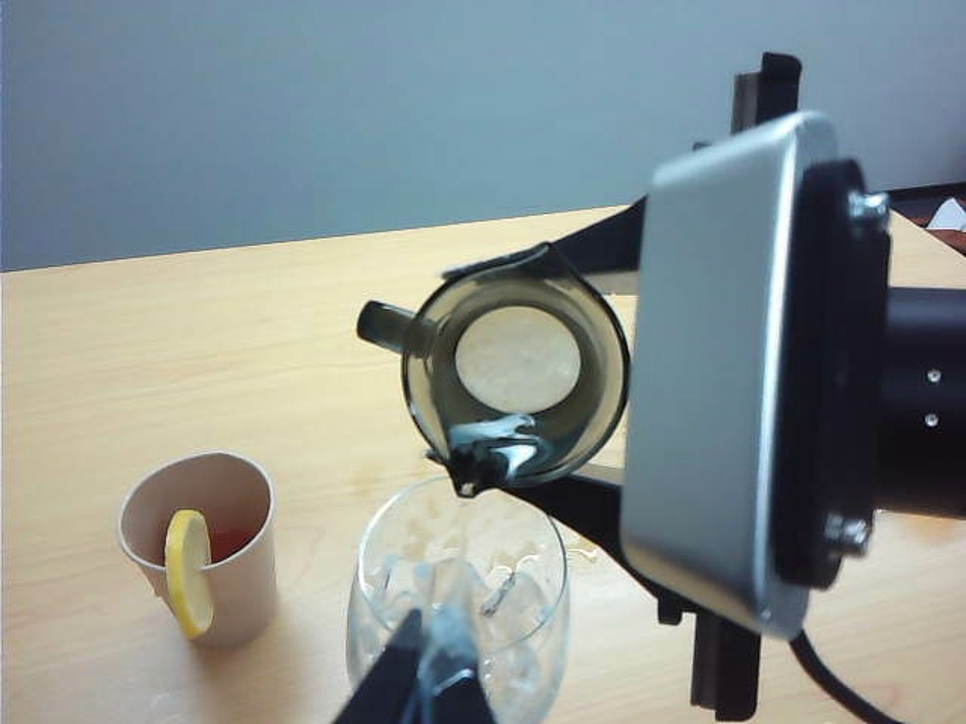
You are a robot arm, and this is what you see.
<question>Could a parallel gripper set to 20 mm close around the smoky grey-green measuring cup?</question>
<answer>no</answer>
<question>I want to know how far the lemon slice is from the camera.</question>
<answer>302 mm</answer>
